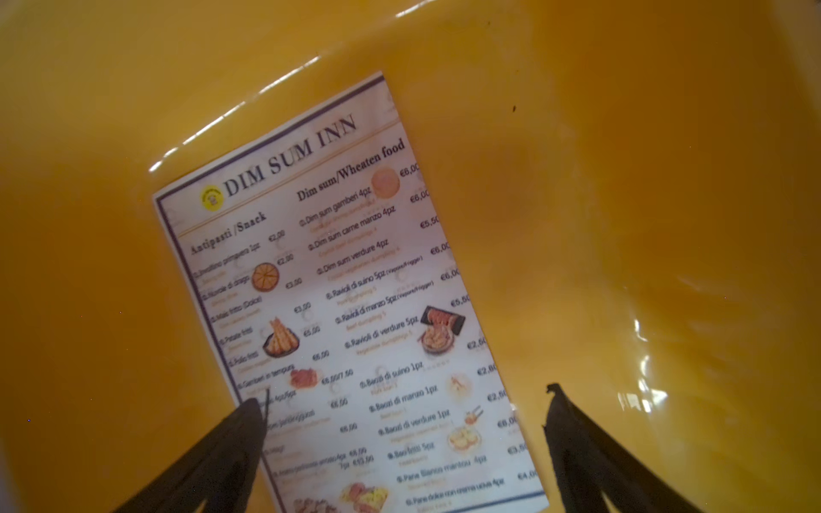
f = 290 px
Is the pale Special Menu seen at [306, 236] to the gripper's left or to its right? -> Left
Gripper-frame vertical error to the pale Special Menu seen at [306, 236]? -> 2.9cm up
Let me know the depth of the pale Special Menu seen at [306, 236]. -> 14.6cm
